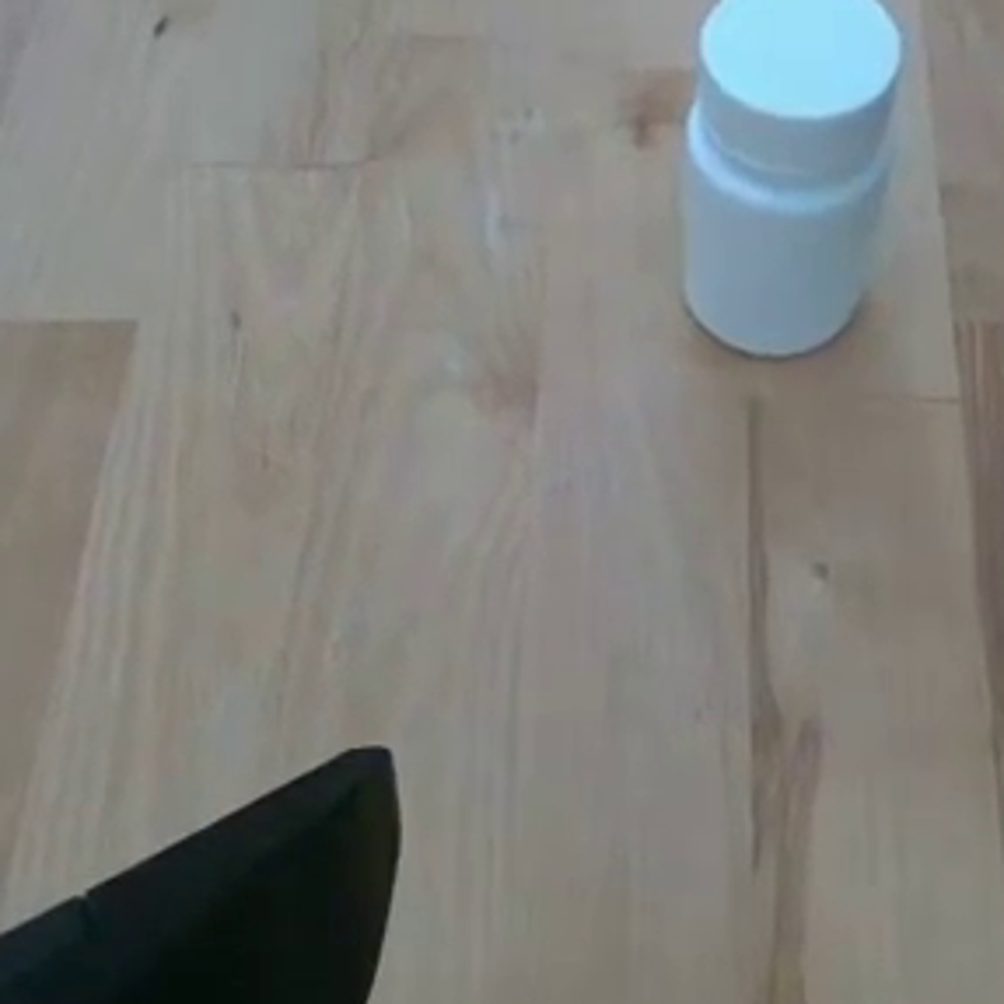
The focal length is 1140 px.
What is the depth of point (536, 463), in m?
0.24
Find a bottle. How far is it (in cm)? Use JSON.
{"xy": [799, 54], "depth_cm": 19.8}
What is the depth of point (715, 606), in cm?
23.2
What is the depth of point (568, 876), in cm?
21.1
